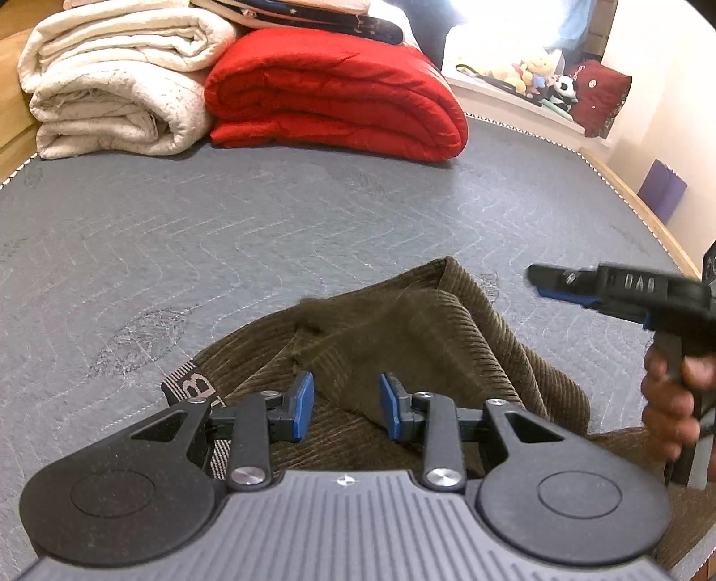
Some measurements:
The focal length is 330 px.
- Is the spot at pixel (354,168) less than 30 cm from the camera?
- nope
- Is the spot at pixel (269,183) less than 30 cm from the camera?
- nope
- Is the spot at pixel (487,82) less than 88 cm from the camera?
- nope
- Is the spot at pixel (210,418) less than 5 cm from the camera?
- nope
- Is the spot at pixel (551,55) less than 270 cm from the camera?
- yep
- Is the spot at pixel (168,392) less than 38 cm from the camera?
- yep
